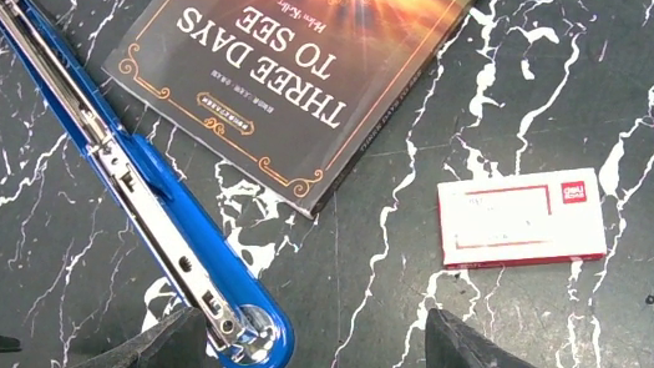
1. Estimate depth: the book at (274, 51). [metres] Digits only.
0.286
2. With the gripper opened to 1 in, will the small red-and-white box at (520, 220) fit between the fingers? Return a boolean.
false
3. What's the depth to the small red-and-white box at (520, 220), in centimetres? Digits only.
23.9
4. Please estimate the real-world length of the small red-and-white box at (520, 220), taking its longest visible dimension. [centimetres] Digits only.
6.8
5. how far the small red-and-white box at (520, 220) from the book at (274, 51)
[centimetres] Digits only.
15.4
